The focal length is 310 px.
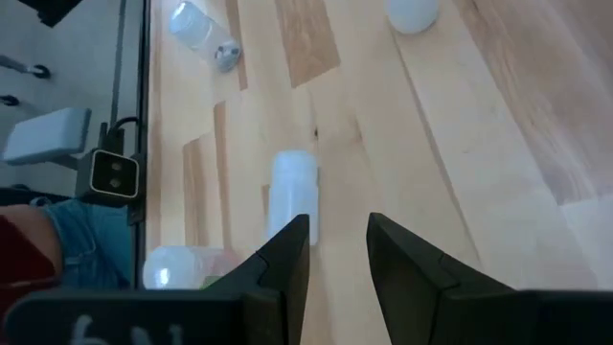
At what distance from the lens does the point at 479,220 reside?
6.76 inches

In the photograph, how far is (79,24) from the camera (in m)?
2.769

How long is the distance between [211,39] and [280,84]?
0.264ft

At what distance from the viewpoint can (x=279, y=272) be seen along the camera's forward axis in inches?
2.55

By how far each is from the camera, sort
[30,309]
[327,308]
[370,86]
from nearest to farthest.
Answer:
[30,309] → [327,308] → [370,86]

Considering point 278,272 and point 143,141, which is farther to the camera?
point 143,141

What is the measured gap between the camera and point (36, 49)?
3072mm

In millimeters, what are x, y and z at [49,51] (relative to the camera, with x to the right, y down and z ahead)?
(-2470, -1168, 2912)

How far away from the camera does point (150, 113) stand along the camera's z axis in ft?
1.169

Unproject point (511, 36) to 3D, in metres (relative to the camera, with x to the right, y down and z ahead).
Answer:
(0.124, -0.085, 0.189)

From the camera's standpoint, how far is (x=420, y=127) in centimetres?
20.1

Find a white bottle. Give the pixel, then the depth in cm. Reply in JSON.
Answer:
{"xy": [291, 187], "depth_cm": 21.4}

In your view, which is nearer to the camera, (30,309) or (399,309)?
(30,309)

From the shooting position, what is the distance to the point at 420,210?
7.39 inches

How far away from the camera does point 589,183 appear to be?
153mm

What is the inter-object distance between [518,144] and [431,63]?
0.077m

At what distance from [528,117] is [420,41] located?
8.8cm

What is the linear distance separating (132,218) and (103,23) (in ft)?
9.807
